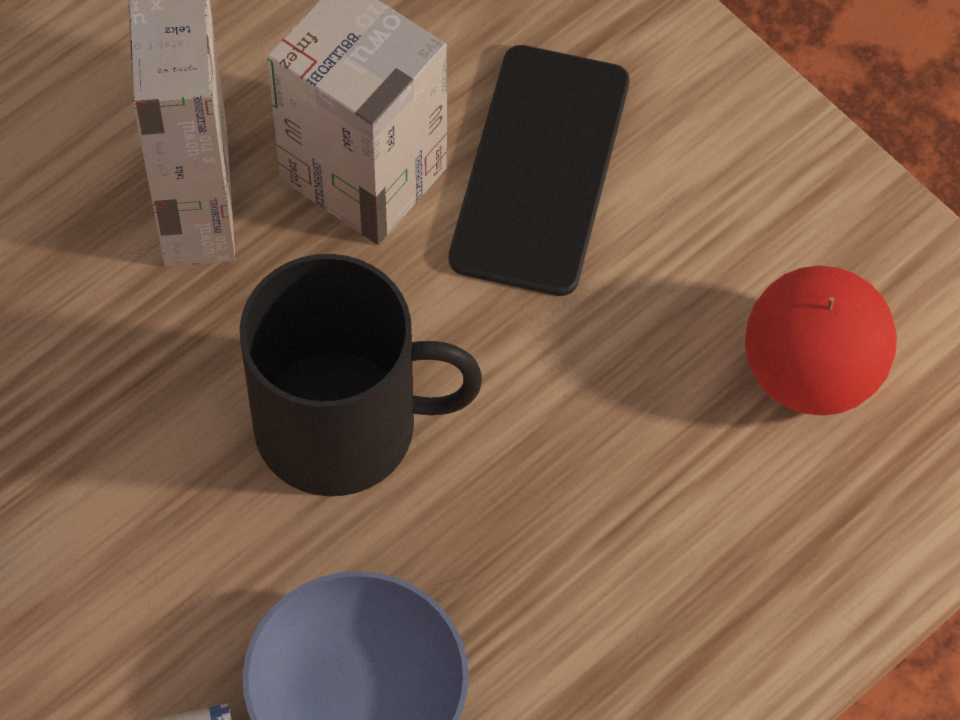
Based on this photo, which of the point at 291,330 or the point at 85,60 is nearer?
the point at 291,330

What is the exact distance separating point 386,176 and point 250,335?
133 mm

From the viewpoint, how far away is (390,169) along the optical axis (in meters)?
1.492

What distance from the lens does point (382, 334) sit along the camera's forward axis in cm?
147.0

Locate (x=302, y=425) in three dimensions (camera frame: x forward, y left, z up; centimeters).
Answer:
(140.1, 9.1, -3.4)

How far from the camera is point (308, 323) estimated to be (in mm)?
1476

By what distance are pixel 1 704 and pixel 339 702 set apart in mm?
177

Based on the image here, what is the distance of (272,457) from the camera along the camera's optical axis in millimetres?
1464

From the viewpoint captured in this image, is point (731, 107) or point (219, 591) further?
point (731, 107)

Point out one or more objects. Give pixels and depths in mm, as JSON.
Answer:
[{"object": "phone", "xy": [539, 170], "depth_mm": 1562}, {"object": "mug", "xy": [333, 356], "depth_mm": 1511}]

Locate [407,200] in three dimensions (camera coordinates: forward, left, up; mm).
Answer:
(1545, 41, 90)

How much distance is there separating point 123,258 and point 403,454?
20.2 cm

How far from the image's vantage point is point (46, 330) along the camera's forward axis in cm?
152.1

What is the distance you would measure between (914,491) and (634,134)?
269 mm

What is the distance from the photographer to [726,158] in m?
1.576

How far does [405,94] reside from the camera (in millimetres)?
1445

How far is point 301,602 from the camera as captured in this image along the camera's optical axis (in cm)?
142.8
